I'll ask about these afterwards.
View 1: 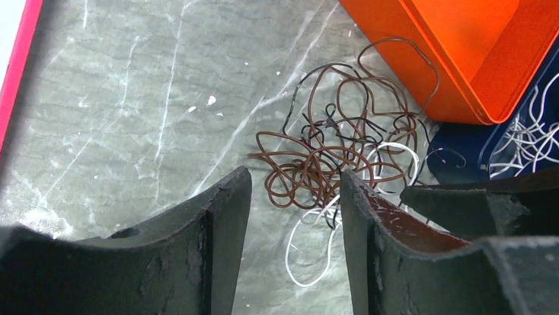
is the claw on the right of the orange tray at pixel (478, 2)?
no
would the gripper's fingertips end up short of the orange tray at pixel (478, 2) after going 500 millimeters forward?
no
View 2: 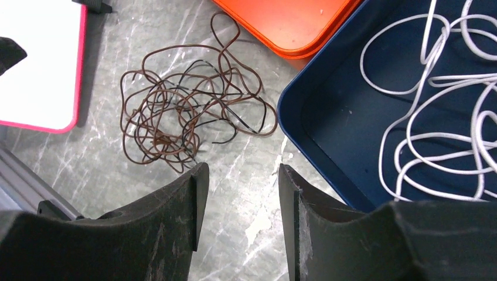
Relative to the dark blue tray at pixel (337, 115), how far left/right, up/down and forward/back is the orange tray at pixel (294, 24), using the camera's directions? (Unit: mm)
30 millimeters left; 75 millimeters up; 15 millimeters forward
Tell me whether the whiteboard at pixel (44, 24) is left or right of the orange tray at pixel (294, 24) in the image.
left
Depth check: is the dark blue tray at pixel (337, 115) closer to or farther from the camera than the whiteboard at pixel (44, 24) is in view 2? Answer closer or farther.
closer
